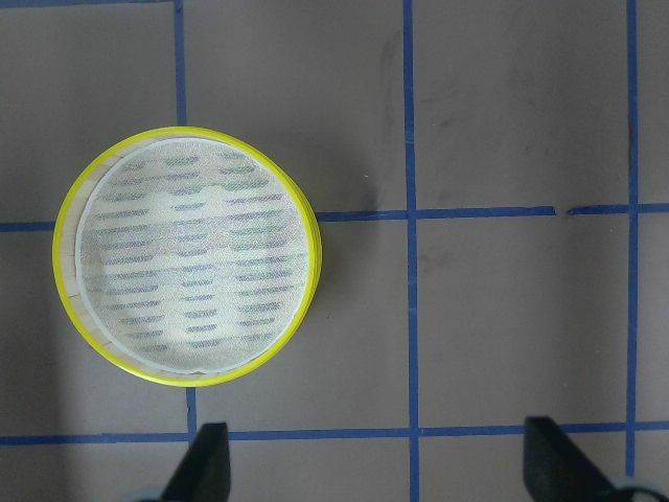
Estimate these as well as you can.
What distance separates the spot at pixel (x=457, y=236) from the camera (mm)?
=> It's 517 millimeters away.
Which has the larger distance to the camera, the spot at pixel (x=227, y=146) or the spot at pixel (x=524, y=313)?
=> The spot at pixel (x=524, y=313) sits farther back.
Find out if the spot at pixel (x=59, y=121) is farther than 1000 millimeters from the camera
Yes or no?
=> no
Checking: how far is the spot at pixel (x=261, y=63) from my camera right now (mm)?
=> Roughly 508 millimeters.
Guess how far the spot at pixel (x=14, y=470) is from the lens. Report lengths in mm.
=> Somewhere near 537 millimeters.
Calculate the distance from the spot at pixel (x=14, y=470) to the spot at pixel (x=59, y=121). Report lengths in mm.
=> roughly 390 millimeters
